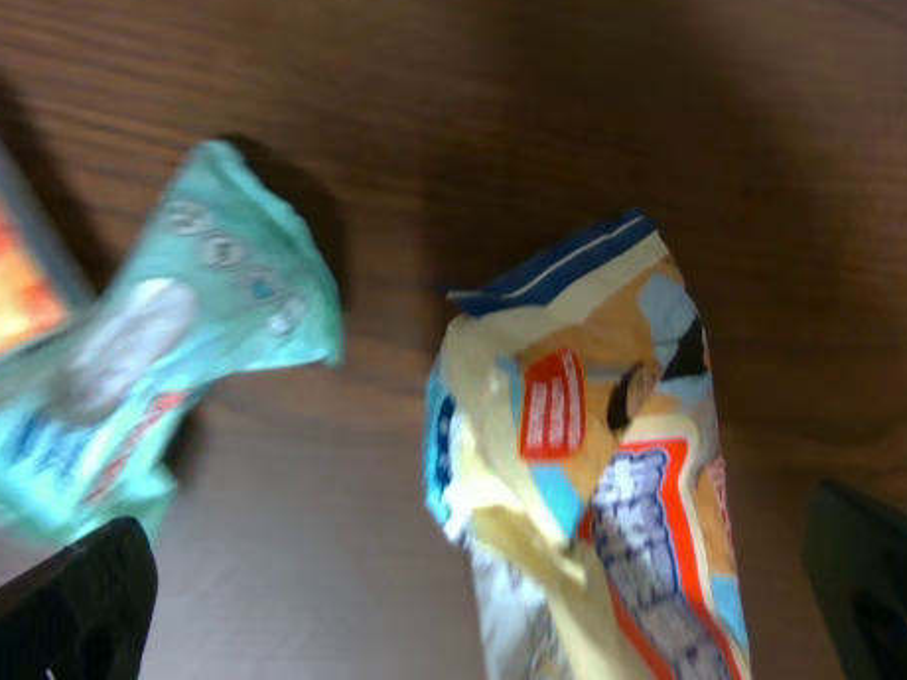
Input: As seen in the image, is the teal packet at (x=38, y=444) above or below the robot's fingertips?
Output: In the image, the teal packet at (x=38, y=444) is above the robot's fingertips.
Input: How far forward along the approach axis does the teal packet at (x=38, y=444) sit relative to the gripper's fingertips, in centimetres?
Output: The axial distance from the jaws to the teal packet at (x=38, y=444) is 6.8 centimetres.
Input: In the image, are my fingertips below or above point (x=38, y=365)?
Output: The fingertips appear below point (x=38, y=365) in the image.
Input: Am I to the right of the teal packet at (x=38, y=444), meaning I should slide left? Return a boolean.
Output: True
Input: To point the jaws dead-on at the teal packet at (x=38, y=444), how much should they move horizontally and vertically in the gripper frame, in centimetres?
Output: To line the gripper up with the teal packet at (x=38, y=444) in its own frame, it should move 11.1 centimetres left and 2.9 centimetres down.
